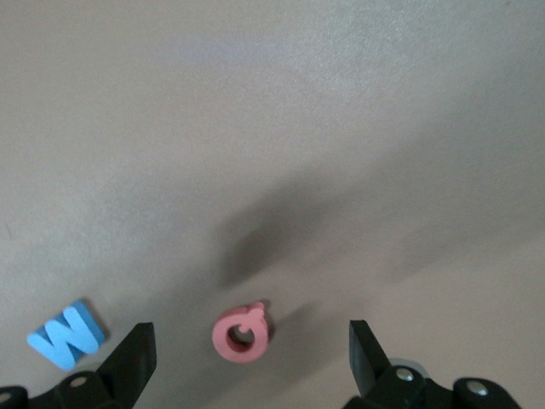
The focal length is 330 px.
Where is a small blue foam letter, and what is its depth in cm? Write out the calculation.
Location: (72, 334)
Endpoints: (45, 355), (94, 320)
Size in pixels = √((94 - 45)² + (355 - 320)²) = 60 px
Physical size ≈ 3.6 cm
Distance = focal length × physical size / size in pixels = 330 × 3.6 / 60 = 19.8 cm
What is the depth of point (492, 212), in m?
0.184
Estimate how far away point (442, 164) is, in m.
0.178
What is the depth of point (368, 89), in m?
0.171
